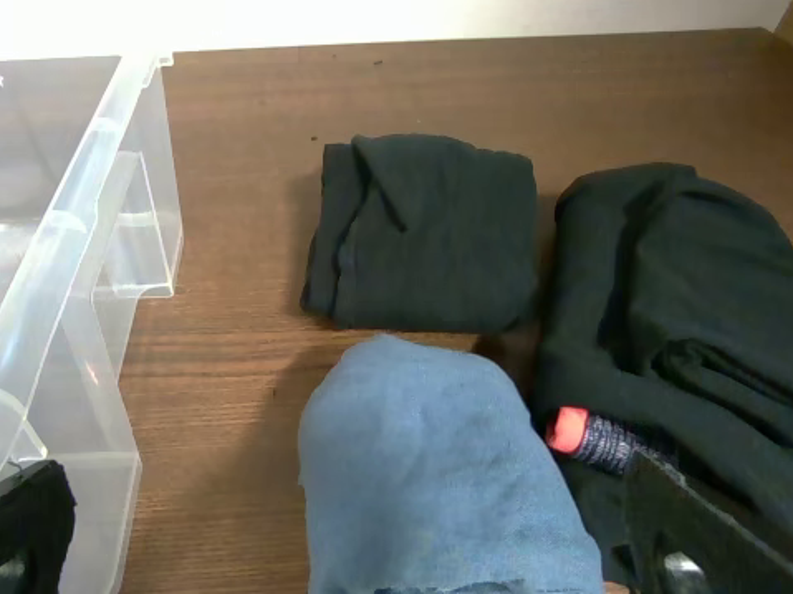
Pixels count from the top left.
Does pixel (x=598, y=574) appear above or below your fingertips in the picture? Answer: In the picture, pixel (x=598, y=574) is below the fingertips.
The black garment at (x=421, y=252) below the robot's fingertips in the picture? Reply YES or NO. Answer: NO.
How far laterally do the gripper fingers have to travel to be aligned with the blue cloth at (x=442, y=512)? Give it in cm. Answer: 3.3 centimetres to the right, approximately.
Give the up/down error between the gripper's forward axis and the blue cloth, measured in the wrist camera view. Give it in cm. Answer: Approximately 5.0 centimetres down.
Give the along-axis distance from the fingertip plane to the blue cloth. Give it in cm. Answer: 4.3 centimetres along the approach axis.
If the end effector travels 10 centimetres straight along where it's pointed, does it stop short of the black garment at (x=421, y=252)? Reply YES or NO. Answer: YES
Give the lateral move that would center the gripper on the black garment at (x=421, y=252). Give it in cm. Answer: Estimate: 4.8 centimetres to the right.
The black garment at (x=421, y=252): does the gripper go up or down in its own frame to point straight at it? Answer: Move down.
